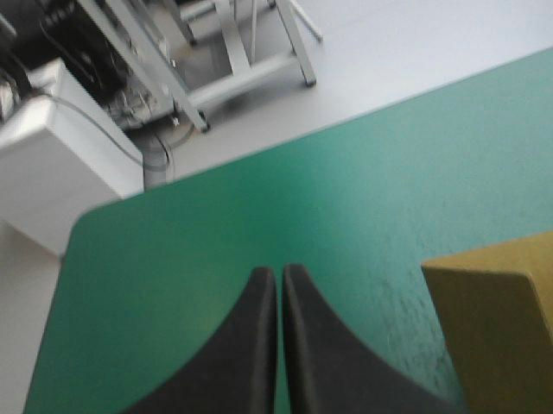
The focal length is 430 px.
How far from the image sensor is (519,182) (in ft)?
1.35

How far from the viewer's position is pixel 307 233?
441 millimetres

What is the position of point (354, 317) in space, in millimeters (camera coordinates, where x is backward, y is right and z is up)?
(-369, 70, -114)

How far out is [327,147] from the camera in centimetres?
51.5

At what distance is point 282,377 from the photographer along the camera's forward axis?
346 millimetres

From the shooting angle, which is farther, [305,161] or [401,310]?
[305,161]

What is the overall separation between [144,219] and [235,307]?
46.0cm

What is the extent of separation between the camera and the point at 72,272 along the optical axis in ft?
1.64

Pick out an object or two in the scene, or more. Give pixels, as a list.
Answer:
- box [501,327]

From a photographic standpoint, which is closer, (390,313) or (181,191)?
(390,313)

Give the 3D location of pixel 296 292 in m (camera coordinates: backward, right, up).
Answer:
(-0.099, 0.005, -0.025)

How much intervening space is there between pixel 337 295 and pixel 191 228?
194 millimetres

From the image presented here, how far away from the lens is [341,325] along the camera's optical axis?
0.279 ft

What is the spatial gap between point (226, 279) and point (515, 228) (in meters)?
0.27

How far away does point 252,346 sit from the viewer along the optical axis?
7.8 cm

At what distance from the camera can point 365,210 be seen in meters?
0.44

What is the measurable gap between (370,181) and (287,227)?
0.10m
